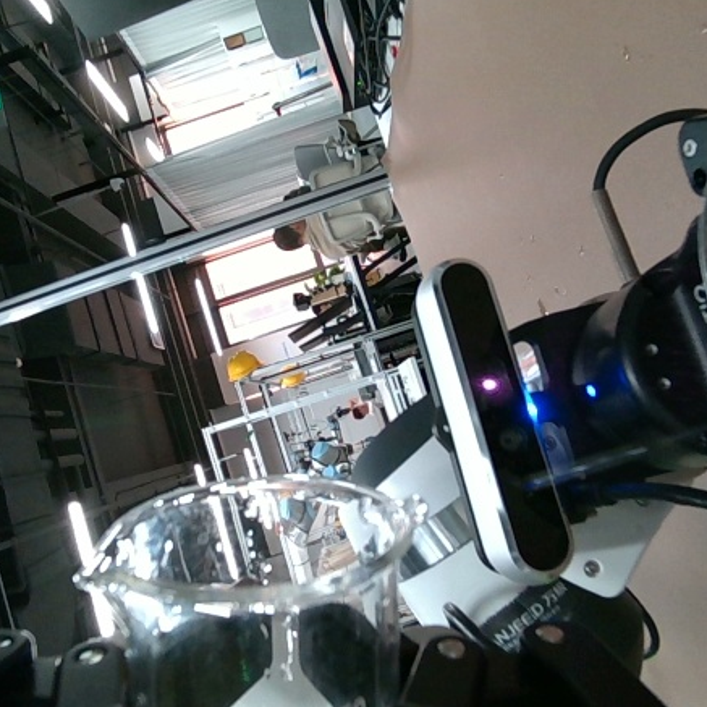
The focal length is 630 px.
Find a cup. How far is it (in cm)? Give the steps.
Location: (256, 617)
Edge pixels: (114, 610), (397, 610)
Size in the image = 397 - 114 = 283 px
Actual size ≈ 4.8 cm
Depth = focal length * actual size / size in the image = 630 * 4.8 / 283 = 10.7 cm
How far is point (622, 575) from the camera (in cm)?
21.0
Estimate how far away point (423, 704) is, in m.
0.09
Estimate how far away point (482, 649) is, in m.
0.11
